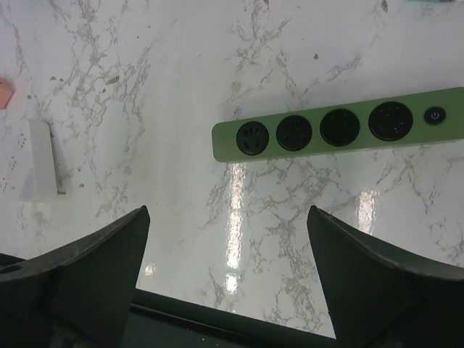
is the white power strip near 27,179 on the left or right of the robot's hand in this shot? left
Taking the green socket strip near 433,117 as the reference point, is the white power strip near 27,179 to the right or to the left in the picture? left
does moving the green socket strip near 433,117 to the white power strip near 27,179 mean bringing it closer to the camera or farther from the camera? farther
